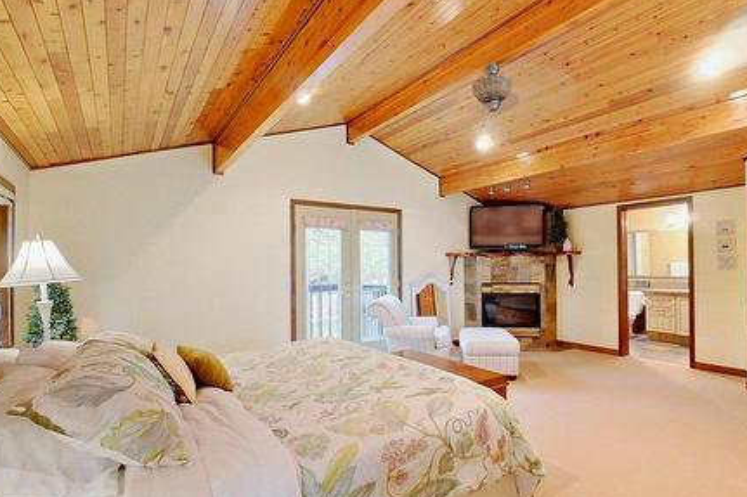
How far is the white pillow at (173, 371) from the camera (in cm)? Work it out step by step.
Opposite edges: (156, 342), (196, 399)
Actual span: about 28.5 cm
Span in the image = sqrt((196 - 156)^2 + (399 - 342)^2) = 70 px
Focal length: about 430 px
Distance from the camera = focal length * actual span / span in the image = 430 * 28.5 / 70 = 175.1 cm
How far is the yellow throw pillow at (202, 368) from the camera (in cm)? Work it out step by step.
Opposite edges: (177, 347), (232, 390)
Actual span: about 32.4 cm
Span in the image = sqrt((232 - 177)^2 + (390 - 347)^2) = 70 px
Distance from the camera = focal length * actual span / span in the image = 430 * 32.4 / 70 = 199.0 cm
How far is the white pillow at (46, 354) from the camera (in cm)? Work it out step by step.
Opposite edges: (19, 351), (73, 356)
Actual span: about 24.1 cm
Span in the image = sqrt((73 - 19)^2 + (356 - 351)^2) = 54 px
Distance from the camera = focal length * actual span / span in the image = 430 * 24.1 / 54 = 191.9 cm
